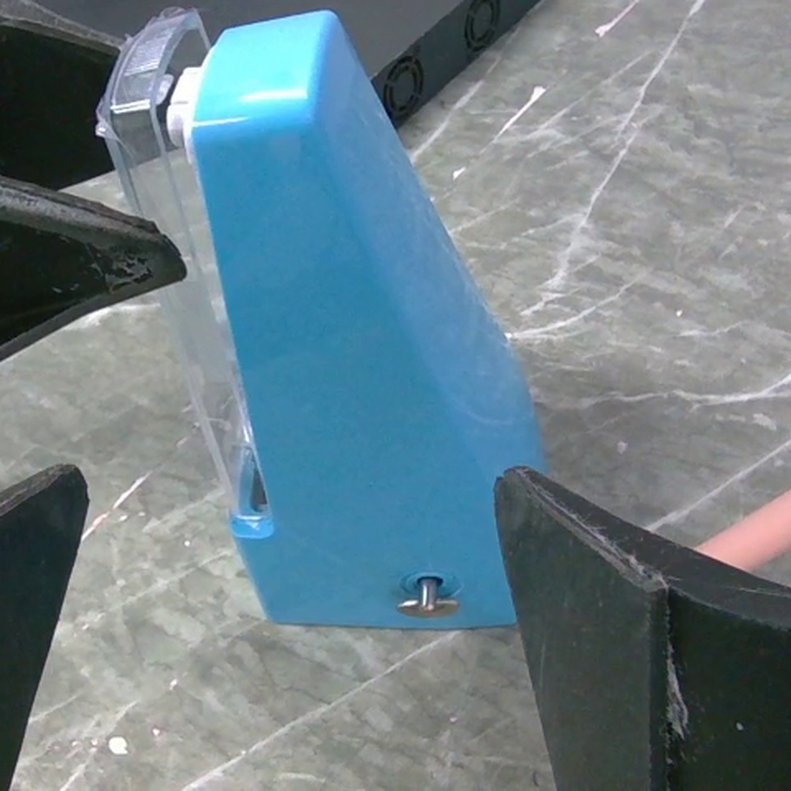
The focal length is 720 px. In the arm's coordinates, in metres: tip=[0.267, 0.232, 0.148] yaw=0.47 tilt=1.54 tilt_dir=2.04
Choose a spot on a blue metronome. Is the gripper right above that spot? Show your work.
Blue metronome: at (358, 386)
Where the gripper would land: (396, 679)
Offset right in the picture ≈ 0.015 m, ignoring height (the point only appears left of the landing spot because of the viewpoint)
Offset up in the picture ≈ 0.031 m
Picture right, in the arm's axes = (cos(yaw), sin(yaw)) = (cos(0.47), sin(0.47)) = (0.892, 0.453)
Picture up, in the arm's axes = (-sin(yaw), cos(yaw)) = (-0.453, 0.892)
Move = offset right × picture right + offset up × picture up = 0.015 × (0.892, 0.453) + 0.031 × (-0.453, 0.892) = (-0.001, 0.034) m
New position = tip + move = (0.267, 0.232) + (-0.001, 0.034) = (0.266, 0.266) m
Distance to move = √((-0.001)² + 0.034²) = 0.034 m
Lined up (within 0.02 m)? 0.034 ≥ 0.02, so no
